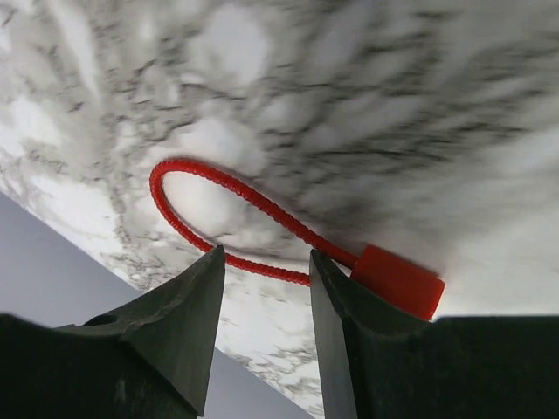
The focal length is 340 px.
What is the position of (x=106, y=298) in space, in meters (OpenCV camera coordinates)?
(-0.188, 0.091, 0.363)

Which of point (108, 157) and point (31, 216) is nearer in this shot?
point (108, 157)

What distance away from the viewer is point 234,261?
184 millimetres

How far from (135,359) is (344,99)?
81 millimetres

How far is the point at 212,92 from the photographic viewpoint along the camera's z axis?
0.12 meters

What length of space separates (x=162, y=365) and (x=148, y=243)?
18.3cm

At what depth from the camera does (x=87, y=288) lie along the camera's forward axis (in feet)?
1.18

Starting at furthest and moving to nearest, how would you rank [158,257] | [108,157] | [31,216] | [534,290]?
[31,216], [158,257], [108,157], [534,290]

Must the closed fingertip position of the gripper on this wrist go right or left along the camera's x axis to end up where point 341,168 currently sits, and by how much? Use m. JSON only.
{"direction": "right", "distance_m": 0.026}

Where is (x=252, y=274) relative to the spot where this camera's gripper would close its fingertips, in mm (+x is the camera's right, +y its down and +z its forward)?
(-10, 16, 47)

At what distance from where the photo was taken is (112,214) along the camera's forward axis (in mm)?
229

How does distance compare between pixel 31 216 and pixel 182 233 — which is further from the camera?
pixel 31 216

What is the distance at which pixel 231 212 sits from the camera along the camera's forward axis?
6.37 inches

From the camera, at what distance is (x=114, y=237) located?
0.26m

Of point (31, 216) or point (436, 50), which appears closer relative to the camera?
point (436, 50)

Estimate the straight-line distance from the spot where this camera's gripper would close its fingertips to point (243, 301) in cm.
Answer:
9.2

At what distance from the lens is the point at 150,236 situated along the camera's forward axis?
0.23 meters

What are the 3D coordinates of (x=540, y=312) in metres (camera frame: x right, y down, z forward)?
(0.090, 0.035, 0.118)

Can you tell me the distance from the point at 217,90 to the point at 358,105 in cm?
4.9

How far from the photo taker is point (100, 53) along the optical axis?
12.8 cm

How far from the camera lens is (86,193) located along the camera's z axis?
225mm

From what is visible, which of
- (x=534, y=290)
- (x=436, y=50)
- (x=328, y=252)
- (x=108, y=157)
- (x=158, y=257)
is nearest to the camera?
(x=436, y=50)

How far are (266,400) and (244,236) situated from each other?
0.30m

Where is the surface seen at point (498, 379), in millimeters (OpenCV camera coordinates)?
(19, 14, 29)

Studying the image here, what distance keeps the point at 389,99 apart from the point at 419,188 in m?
0.03

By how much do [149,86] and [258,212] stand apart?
6.6cm

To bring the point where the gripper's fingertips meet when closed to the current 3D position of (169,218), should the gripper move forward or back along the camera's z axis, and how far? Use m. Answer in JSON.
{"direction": "forward", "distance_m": 0.036}
